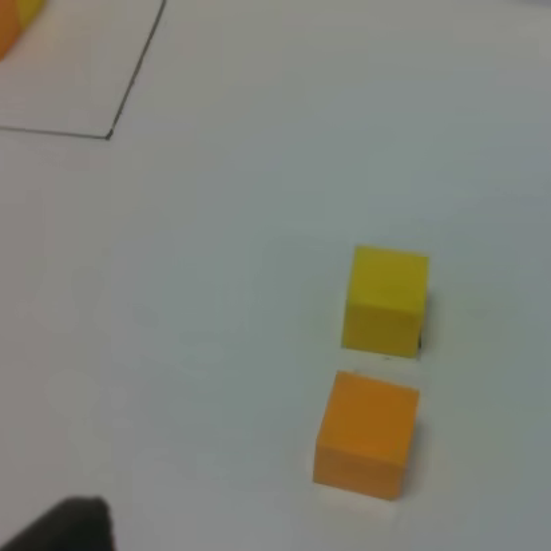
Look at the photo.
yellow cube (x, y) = (385, 297)
